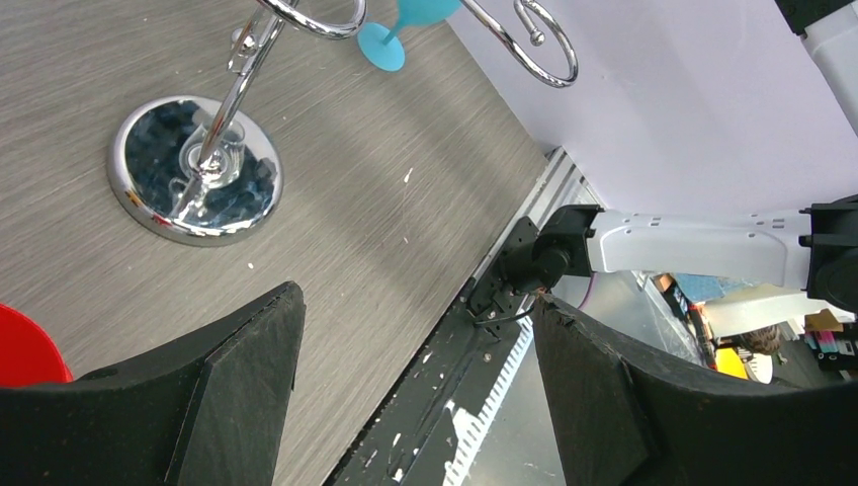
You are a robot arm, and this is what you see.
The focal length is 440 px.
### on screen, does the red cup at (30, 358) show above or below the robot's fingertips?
below

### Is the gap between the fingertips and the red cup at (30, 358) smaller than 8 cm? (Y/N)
N

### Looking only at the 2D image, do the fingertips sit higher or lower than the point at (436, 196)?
lower

